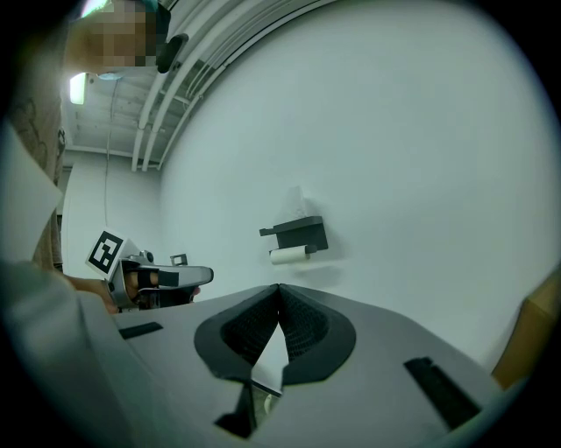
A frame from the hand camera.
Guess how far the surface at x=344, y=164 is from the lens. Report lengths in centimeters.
34.4 centimeters.
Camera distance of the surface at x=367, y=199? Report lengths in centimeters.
31.5 centimeters.
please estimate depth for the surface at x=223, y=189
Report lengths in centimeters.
64.2 centimeters.
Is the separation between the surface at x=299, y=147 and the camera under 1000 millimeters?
Yep.
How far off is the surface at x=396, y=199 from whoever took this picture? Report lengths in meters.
0.274 meters.
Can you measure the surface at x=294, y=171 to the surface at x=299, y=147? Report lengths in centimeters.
8.7 centimeters.
